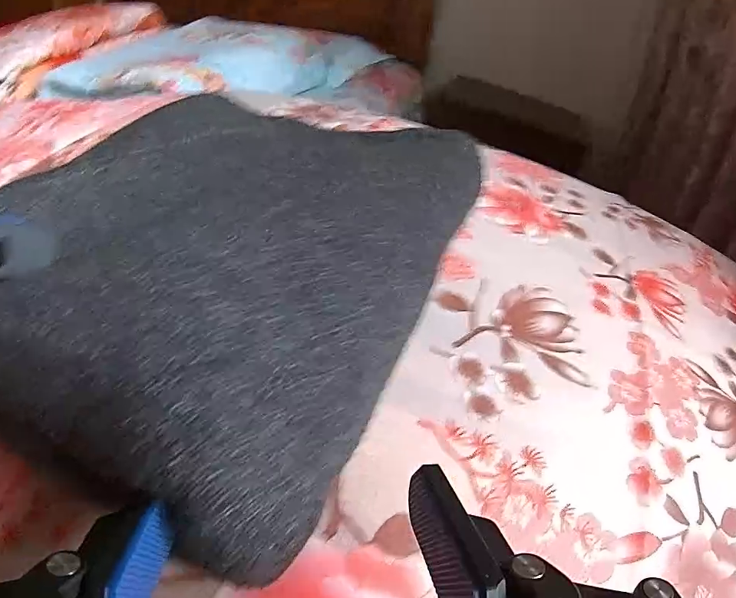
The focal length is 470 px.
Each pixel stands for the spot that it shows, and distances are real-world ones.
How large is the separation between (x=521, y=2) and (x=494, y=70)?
29.6 cm

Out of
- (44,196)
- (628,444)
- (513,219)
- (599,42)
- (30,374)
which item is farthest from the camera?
(599,42)

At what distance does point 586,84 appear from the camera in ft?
4.799

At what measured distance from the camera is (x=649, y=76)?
121.1 cm

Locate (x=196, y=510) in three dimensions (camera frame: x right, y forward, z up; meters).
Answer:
(-0.036, 0.088, -0.045)

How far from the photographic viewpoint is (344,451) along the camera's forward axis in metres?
0.120

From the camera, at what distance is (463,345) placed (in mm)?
223

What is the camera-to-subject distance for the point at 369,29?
1535mm

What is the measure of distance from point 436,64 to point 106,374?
1.841 meters

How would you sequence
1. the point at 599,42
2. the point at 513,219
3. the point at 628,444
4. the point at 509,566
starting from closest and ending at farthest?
the point at 509,566 < the point at 628,444 < the point at 513,219 < the point at 599,42

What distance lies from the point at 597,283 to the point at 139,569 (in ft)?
0.967

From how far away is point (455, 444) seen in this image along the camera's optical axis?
18.1cm

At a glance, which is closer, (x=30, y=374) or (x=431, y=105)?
(x=30, y=374)

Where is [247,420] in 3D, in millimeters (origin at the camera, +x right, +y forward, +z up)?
(-27, 101, -27)

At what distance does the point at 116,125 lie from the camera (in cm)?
38.0

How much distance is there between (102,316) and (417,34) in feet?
5.603

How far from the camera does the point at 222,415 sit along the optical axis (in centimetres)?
9.8

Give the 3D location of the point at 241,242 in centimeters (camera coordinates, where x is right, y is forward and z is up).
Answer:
(-4.0, 14.5, 1.8)

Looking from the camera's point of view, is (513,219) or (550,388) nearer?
(550,388)

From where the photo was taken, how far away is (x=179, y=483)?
0.088 metres

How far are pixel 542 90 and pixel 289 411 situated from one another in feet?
5.864

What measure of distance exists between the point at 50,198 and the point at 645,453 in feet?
0.929

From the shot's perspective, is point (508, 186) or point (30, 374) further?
point (508, 186)
